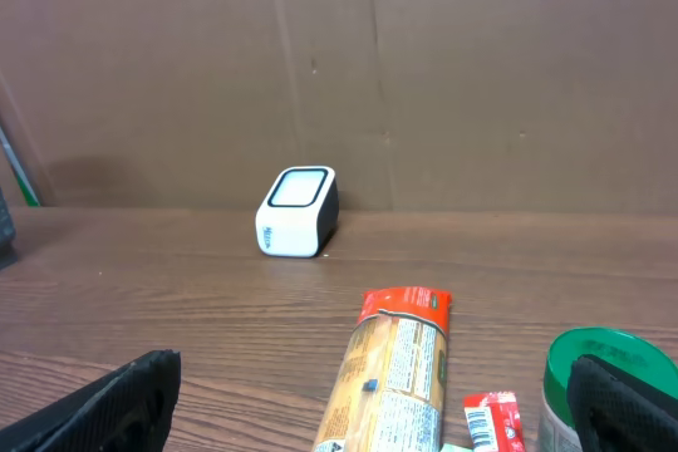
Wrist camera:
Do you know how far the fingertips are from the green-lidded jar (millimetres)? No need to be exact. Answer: 198 mm
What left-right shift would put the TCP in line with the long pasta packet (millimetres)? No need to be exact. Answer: right 11 mm
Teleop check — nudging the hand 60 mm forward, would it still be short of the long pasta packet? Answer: yep
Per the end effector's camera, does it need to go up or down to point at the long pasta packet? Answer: down
